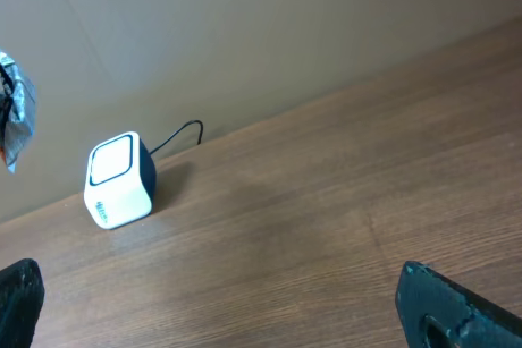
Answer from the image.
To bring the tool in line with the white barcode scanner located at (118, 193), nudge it left.
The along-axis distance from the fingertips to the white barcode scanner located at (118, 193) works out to 35.0 centimeters.
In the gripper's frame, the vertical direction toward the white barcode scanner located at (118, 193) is down.
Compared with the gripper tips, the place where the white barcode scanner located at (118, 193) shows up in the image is higher.
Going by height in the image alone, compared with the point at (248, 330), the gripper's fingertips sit higher.
